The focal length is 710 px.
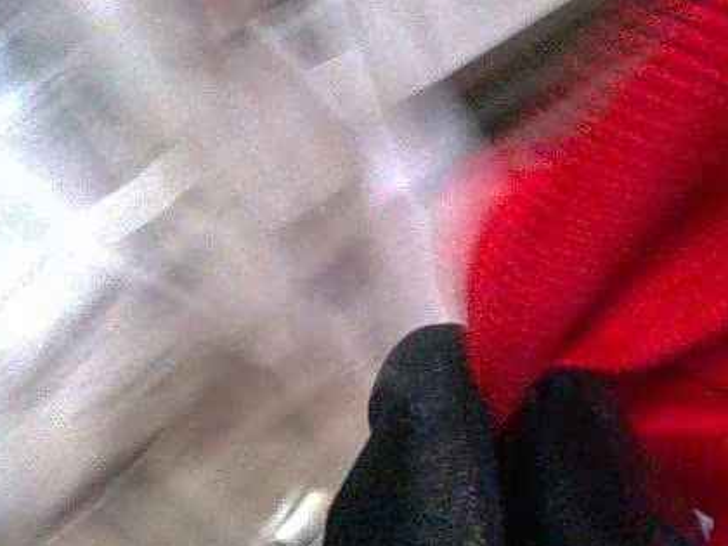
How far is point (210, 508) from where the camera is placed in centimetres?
81.5

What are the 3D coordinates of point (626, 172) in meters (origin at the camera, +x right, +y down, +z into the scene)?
(0.023, -0.009, 0.060)

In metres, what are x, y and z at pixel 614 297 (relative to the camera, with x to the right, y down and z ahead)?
(0.026, 0.003, 0.072)

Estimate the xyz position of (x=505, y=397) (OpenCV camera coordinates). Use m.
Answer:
(0.015, 0.013, 0.071)

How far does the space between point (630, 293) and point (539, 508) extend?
0.082 ft

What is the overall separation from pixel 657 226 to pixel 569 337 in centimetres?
1.4

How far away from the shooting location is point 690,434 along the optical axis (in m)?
0.090

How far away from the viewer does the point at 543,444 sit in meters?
0.066

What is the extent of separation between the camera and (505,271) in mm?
67

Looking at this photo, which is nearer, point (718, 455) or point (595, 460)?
point (595, 460)

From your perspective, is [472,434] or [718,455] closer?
[472,434]

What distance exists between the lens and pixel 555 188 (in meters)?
0.063

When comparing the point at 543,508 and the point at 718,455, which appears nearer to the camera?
the point at 543,508

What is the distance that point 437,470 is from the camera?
0.062 meters

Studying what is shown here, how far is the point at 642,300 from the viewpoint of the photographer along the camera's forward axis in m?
0.073

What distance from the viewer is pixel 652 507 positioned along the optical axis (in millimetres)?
60

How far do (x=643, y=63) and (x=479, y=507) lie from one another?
0.131ft

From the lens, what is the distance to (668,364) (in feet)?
0.291
